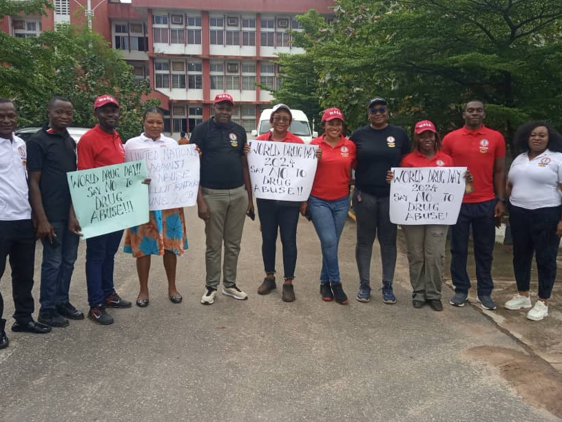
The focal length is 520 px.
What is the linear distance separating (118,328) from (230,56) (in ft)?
122

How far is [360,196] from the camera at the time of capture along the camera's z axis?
5208 millimetres

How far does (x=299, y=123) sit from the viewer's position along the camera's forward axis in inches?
653

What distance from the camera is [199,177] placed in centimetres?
506

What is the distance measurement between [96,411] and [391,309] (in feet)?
9.84

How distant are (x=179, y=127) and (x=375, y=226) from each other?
3748 centimetres

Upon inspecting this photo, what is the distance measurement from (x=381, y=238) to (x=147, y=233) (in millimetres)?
2341

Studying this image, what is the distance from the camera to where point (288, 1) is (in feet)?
126

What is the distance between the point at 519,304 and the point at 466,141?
1.70 m

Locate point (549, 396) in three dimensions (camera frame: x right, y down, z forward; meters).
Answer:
(1.76, 1.22, 3.42)

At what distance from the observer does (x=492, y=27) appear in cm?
760

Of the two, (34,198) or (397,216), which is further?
(397,216)

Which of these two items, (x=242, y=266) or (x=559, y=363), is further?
(x=242, y=266)

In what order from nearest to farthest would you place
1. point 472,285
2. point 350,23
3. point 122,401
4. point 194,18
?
point 122,401 → point 472,285 → point 350,23 → point 194,18

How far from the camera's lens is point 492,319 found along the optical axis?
4.84 meters

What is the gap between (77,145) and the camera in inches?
185

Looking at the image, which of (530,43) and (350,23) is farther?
(350,23)

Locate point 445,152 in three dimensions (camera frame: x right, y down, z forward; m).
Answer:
(1.67, -0.59, 5.26)

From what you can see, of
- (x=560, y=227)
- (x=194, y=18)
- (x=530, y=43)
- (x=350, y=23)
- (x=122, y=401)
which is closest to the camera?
(x=122, y=401)

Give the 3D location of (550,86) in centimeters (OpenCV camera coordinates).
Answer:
(387, -179, 741)

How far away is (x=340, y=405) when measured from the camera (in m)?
3.26

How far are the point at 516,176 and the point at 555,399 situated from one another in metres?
2.24

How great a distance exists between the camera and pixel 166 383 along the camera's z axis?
3.49 metres
